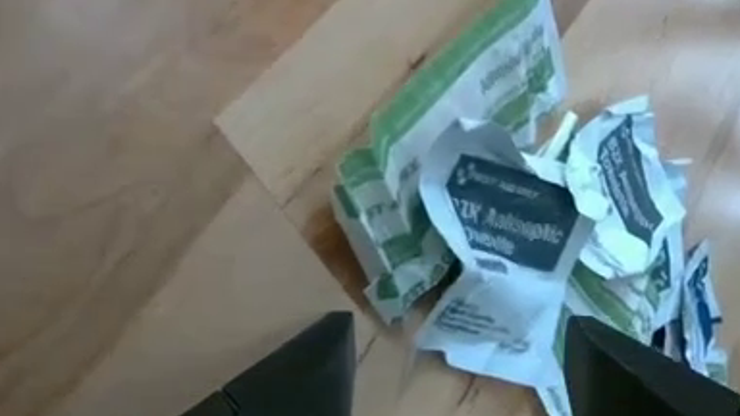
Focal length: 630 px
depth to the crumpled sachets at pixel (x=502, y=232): 12.3 centimetres
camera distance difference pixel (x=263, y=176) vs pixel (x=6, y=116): 2.1 centimetres
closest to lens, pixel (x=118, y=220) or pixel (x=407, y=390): pixel (x=118, y=220)
